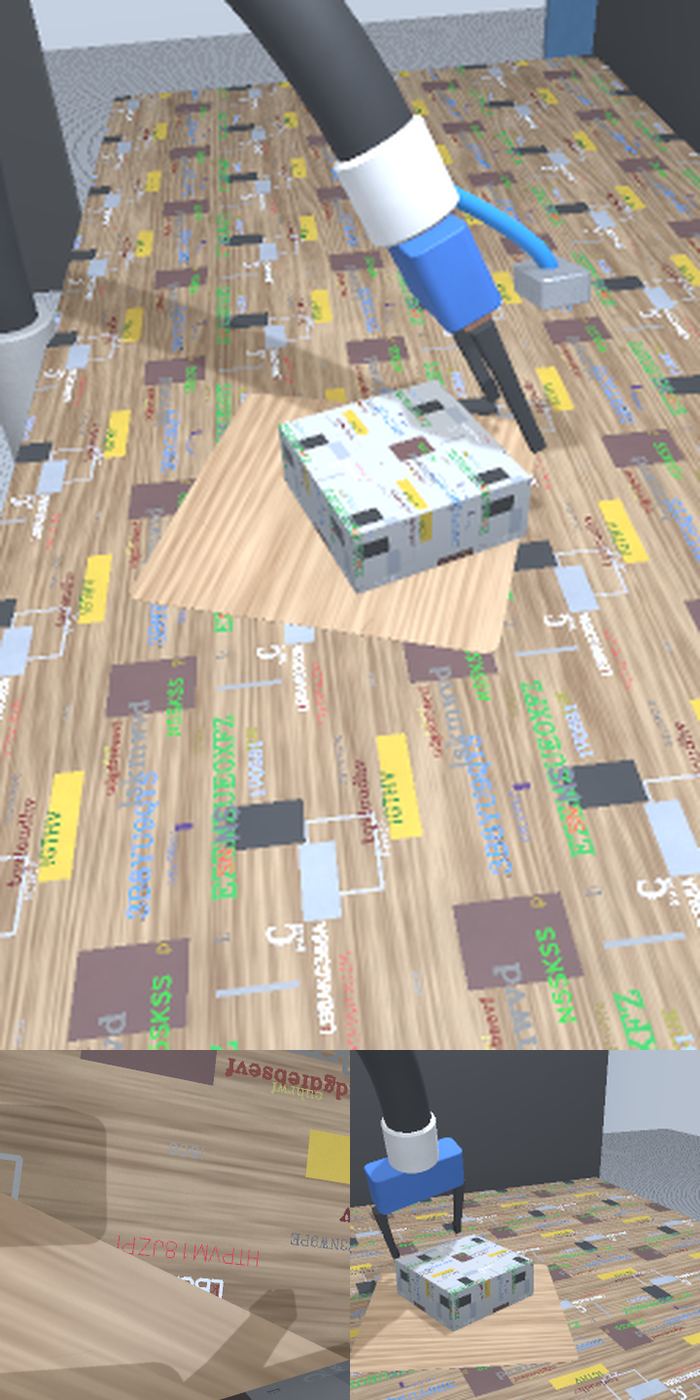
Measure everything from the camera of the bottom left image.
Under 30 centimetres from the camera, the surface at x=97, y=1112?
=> yes
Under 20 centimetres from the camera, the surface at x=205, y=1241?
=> yes
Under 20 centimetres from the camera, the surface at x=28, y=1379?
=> yes
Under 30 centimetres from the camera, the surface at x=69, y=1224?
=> yes
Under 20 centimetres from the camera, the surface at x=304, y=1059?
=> yes
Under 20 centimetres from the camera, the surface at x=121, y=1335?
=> yes
